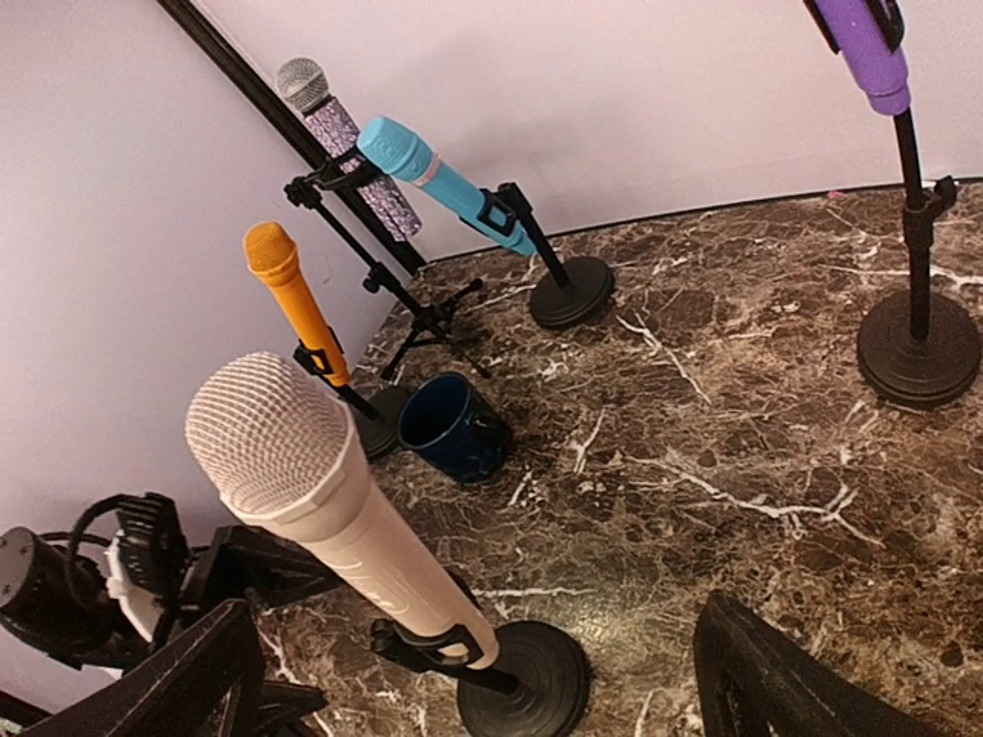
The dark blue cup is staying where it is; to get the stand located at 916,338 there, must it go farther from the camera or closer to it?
Farther.
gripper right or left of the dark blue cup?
Right.
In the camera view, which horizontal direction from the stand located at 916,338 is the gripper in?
Left.
